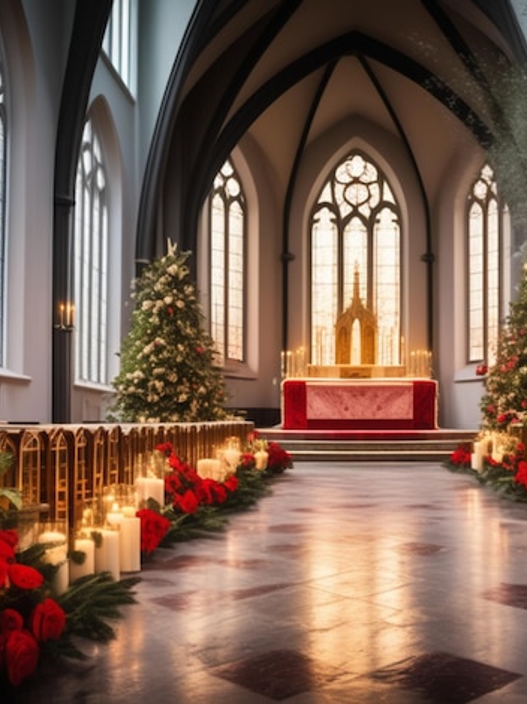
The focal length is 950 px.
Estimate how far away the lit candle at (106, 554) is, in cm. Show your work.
Opposite edges: (112, 530), (114, 580)
Actual size ≈ 25.3 cm
Apparent size = sqrt((114 - 112)^2 + (580 - 530)^2) = 50 px
Depth = focal length * actual size / apparent size = 950 * 25.3 / 50 = 480.7 cm
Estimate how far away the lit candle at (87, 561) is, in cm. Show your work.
Opposite edges: (82, 538), (82, 577)
Actual size ≈ 18.5 cm
Apparent size = 577 - 538 = 39 px
Depth = focal length * actual size / apparent size = 950 * 18.5 / 39 = 450.6 cm
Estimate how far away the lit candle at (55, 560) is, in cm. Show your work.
Opposite edges: (47, 530), (66, 590)
Actual size ≈ 26.1 cm
Apparent size = sqrt((66 - 47)^2 + (590 - 530)^2) = 63 px
Depth = focal length * actual size / apparent size = 950 * 26.1 / 63 = 393.6 cm
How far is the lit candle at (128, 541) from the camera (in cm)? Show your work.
Opposite edges: (129, 516), (130, 573)
Actual size ≈ 31.3 cm
Apparent size = sqrt((130 - 129)^2 + (573 - 516)^2) = 57 px
Depth = focal length * actual size / apparent size = 950 * 31.3 / 57 = 521.7 cm
